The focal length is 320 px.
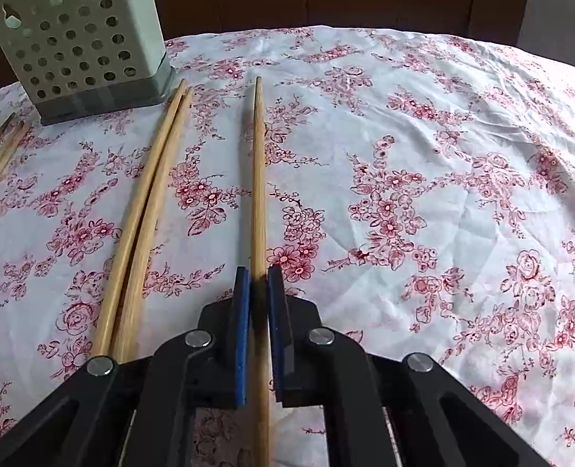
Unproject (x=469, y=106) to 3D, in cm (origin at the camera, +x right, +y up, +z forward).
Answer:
(14.7, 9.5, 20.7)

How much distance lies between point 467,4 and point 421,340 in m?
1.598

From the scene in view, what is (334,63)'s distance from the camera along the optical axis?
0.240 m

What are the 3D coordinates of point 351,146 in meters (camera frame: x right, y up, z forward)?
(0.038, 0.051, 0.181)

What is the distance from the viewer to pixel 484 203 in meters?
0.153

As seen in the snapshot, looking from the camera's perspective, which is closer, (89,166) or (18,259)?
(18,259)

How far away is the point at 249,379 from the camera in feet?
0.360

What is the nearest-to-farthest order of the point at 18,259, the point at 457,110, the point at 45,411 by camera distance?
the point at 45,411
the point at 18,259
the point at 457,110

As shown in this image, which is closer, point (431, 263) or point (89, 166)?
point (431, 263)

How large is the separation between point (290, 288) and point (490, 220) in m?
0.112

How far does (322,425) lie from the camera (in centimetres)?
10.0

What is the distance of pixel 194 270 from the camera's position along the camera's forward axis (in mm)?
136

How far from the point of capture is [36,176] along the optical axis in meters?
0.172

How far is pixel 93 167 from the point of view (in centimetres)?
17.4

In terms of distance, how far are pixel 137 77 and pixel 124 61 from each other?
1.6cm

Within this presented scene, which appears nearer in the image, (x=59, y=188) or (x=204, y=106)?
(x=59, y=188)

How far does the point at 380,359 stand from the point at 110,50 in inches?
9.22

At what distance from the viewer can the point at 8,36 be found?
5.14 inches

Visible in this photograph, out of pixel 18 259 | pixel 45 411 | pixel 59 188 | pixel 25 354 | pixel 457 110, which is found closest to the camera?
pixel 45 411

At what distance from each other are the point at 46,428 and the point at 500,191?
220mm

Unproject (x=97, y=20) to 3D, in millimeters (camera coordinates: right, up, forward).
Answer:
(-124, 137, 146)

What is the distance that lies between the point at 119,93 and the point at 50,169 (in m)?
0.078

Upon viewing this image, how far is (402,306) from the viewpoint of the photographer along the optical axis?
4.90 inches
